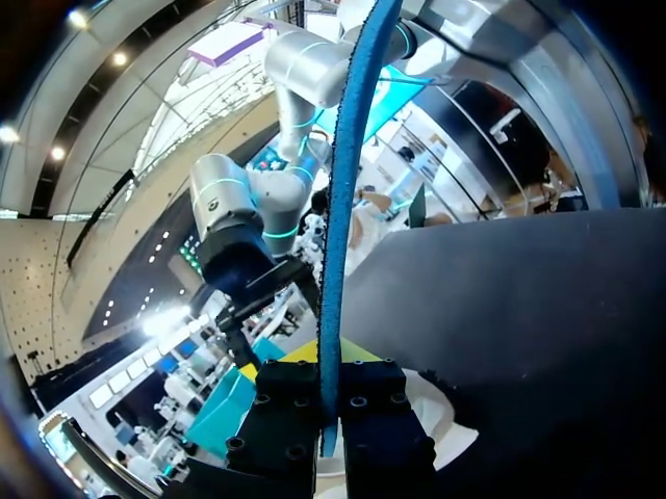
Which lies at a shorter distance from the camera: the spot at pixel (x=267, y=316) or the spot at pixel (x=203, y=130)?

spot at pixel (x=267, y=316)

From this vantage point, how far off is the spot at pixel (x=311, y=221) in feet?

11

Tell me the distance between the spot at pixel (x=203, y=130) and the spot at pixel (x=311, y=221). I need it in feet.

15

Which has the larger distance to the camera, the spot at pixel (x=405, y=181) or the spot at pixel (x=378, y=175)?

spot at pixel (x=378, y=175)

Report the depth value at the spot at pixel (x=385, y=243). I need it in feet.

3

